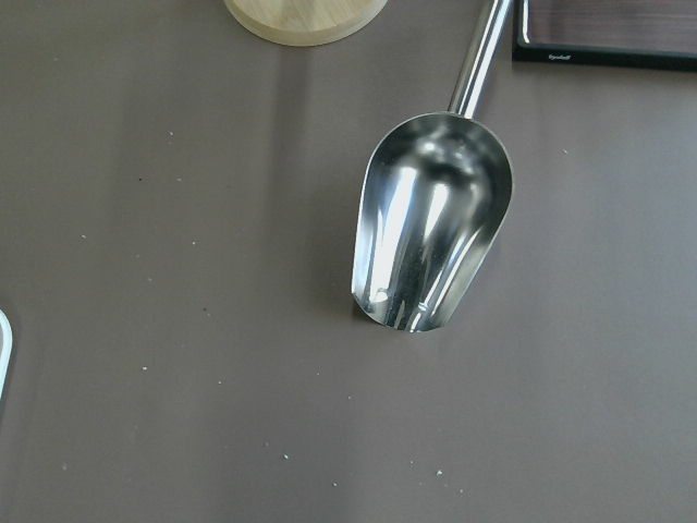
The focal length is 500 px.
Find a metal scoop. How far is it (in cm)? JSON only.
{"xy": [439, 179], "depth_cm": 35.0}
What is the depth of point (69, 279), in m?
0.376
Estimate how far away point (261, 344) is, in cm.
35.8
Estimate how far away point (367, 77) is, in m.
0.397
